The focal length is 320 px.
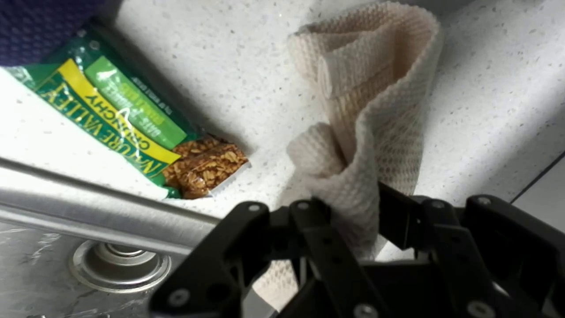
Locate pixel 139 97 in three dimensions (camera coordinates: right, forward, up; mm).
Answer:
(-69, 153, 27)

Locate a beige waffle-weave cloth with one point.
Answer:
[393, 106]

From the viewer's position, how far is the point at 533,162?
0.912ft

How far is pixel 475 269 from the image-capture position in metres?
0.08

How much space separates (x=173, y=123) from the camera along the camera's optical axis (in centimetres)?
16.4

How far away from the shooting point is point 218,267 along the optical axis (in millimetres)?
91

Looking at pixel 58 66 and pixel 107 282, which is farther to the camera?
pixel 107 282

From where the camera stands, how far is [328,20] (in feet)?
0.56

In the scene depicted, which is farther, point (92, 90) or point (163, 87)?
point (163, 87)

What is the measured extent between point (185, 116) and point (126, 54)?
0.04 m

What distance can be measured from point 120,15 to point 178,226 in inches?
5.53

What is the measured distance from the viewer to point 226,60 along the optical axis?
0.569ft

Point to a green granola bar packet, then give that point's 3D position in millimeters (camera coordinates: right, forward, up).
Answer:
[123, 119], at (-79, 157, 17)

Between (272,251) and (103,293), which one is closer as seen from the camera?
(272,251)

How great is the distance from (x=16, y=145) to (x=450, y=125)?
273mm

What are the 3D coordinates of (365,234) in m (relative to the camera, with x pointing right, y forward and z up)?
(0.033, 0.131, -0.032)

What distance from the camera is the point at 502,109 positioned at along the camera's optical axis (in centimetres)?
23.7

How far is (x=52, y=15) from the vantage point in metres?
0.12

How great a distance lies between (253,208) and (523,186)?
28.4 cm
